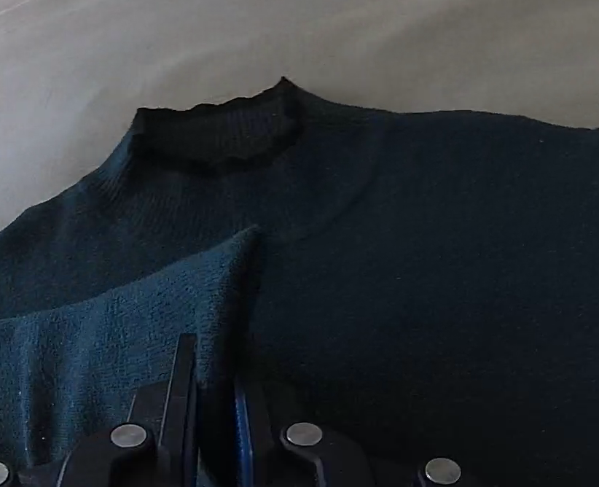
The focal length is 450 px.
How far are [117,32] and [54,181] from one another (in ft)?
0.572

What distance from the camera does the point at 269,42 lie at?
320 mm

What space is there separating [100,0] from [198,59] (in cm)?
21.0

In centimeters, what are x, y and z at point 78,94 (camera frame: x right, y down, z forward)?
(-19.1, -13.3, 34.7)

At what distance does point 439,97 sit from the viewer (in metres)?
0.267

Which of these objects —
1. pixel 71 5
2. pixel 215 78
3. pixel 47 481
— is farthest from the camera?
pixel 71 5

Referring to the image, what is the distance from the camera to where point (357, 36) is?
0.303 m

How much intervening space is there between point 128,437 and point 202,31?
0.348m

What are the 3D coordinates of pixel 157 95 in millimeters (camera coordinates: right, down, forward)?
(-106, -115, 321)

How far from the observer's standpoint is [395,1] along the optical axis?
312mm

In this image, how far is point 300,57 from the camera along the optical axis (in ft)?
1.003

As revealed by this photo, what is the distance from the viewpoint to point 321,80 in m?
0.292

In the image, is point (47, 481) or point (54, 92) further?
point (54, 92)

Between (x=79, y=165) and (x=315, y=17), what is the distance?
0.217 m

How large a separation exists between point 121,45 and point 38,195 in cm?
16.4

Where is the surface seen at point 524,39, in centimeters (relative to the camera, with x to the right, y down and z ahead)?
(16.8, -14.0, 27.1)

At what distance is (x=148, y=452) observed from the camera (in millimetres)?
73

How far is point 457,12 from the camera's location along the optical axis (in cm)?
29.5

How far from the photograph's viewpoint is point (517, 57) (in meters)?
0.267

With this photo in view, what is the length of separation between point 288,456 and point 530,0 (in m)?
0.360

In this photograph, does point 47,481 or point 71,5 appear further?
point 71,5

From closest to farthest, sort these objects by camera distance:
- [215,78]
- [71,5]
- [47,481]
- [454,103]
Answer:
[47,481], [454,103], [215,78], [71,5]
